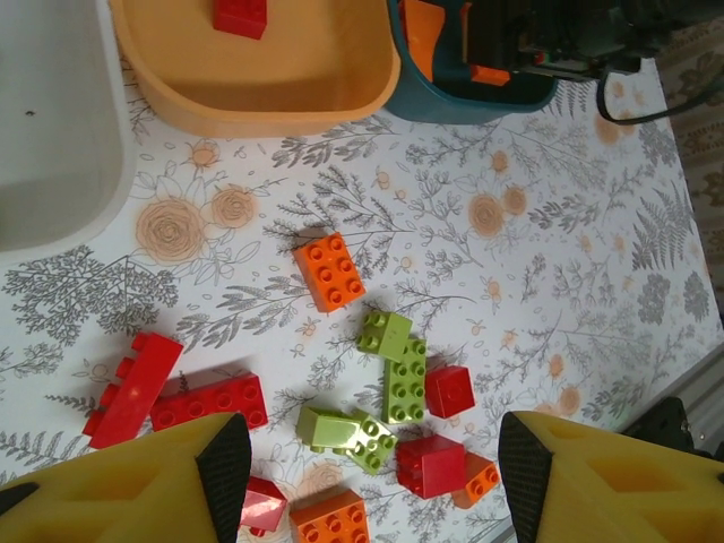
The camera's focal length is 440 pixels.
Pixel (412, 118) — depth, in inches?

13.9 in from the camera.

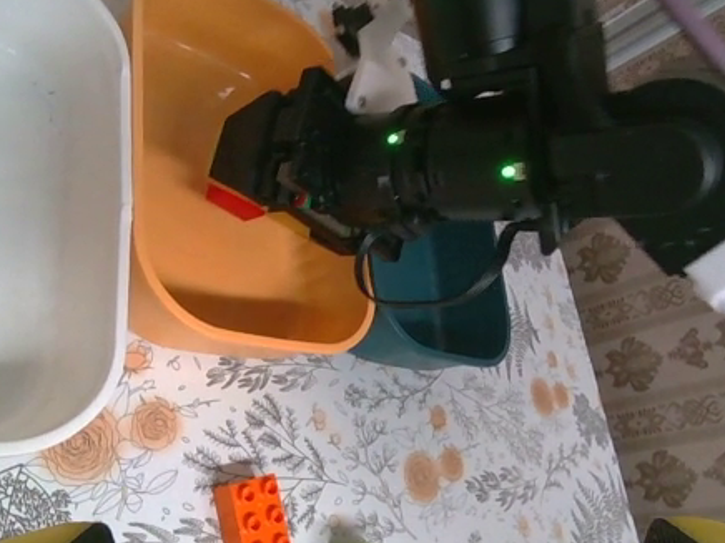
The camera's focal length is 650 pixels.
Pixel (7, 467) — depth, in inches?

11.5 in from the camera.

